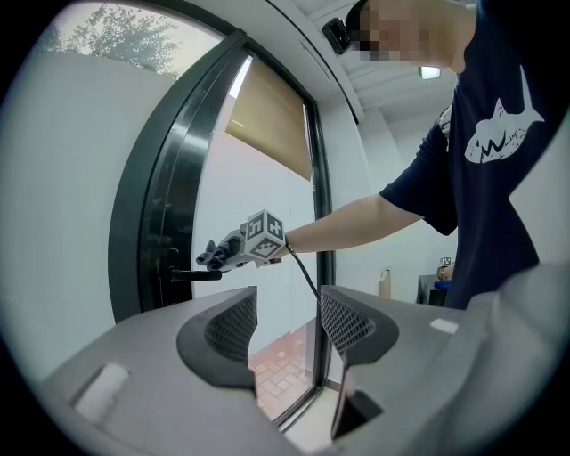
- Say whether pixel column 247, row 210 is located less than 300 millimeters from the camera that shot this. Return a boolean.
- False
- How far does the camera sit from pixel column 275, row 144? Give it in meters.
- 0.591 meters.
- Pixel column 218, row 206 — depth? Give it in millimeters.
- 393 millimeters.
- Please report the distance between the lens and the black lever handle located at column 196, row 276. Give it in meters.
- 0.255 meters.
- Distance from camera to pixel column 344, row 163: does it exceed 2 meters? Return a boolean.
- False
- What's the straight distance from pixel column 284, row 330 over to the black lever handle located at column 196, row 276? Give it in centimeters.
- 52.9 centimeters.
